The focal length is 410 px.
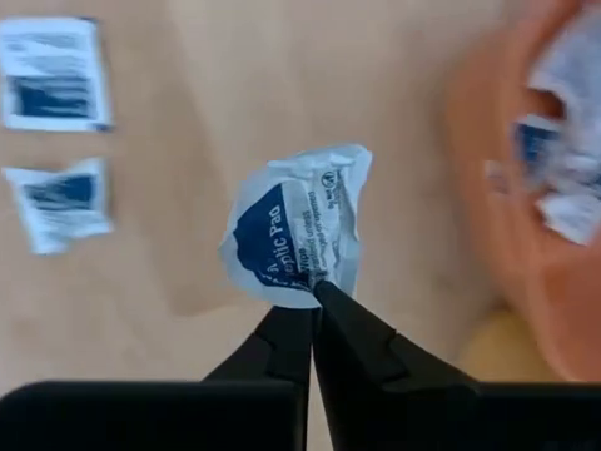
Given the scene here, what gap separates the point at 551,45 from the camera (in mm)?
183

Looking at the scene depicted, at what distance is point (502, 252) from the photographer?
21.2 cm

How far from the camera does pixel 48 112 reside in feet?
0.58

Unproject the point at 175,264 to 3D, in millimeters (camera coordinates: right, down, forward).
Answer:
(-65, 21, 207)

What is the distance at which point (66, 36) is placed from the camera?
0.558 feet

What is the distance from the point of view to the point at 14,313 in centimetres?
20.8

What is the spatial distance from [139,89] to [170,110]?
0.02 m

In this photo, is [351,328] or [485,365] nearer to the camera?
[351,328]

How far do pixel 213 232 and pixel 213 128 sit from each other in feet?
0.17

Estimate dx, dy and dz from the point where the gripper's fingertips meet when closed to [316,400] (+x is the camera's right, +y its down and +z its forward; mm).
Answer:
(7, 86, 135)

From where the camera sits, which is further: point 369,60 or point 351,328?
point 369,60

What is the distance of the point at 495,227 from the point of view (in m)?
0.21

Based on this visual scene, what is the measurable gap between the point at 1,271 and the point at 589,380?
0.28 metres

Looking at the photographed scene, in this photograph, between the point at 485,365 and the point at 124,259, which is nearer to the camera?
the point at 124,259

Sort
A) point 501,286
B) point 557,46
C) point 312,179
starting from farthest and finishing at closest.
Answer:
point 501,286, point 557,46, point 312,179

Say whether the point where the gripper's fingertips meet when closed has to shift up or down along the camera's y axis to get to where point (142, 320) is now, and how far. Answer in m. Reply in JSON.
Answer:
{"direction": "down", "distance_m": 0.033}

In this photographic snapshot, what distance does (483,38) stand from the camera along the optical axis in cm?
18.6

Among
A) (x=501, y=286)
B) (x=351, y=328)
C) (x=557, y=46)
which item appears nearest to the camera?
(x=351, y=328)

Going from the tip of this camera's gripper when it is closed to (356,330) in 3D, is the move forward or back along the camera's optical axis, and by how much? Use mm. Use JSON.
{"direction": "back", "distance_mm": 34}

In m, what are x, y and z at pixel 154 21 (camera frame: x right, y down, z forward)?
(-0.064, -0.089, 0.172)

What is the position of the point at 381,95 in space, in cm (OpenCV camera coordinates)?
(3.7, -6.0, 19.0)

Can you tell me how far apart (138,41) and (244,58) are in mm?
48

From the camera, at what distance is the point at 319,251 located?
0.10m

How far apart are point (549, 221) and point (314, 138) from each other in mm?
121

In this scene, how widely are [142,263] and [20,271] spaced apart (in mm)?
66

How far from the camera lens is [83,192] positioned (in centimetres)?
19.0

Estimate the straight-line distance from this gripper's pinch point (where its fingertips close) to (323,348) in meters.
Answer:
0.03
